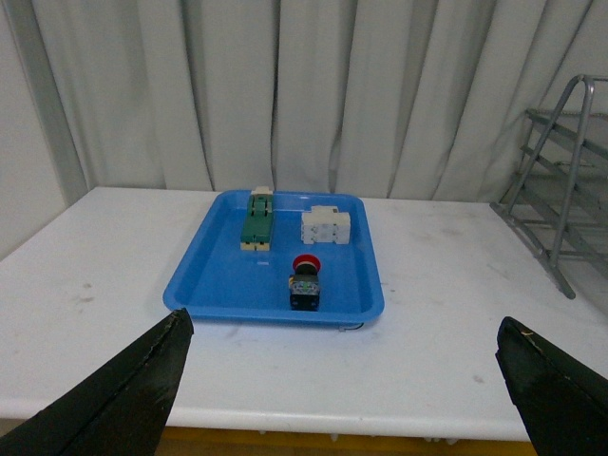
Q1. delta depth the green-and-beige block at (257, 218) vs the button at (306, 281), in cm?
A1. 13.4

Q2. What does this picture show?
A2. It shows a robot gripper's view of a tray with a few small objects on a table in front of a curtain.

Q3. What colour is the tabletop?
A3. White

Q4. Checking: how far is the white block at (326, 226) from my camera right now, in cm?
A4. 59.2

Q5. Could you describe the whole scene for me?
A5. A blue tray holding three small objects sits on a white table: a green and beige one, a white one, and a black one with a red round top. A pale grey curtain hangs behind the table and a grey metal rack stands on the right. Two dark gripper fingers reach in from the lower left and lower right.

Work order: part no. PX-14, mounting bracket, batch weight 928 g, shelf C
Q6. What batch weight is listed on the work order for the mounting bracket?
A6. The batch weight listed is 928 g.

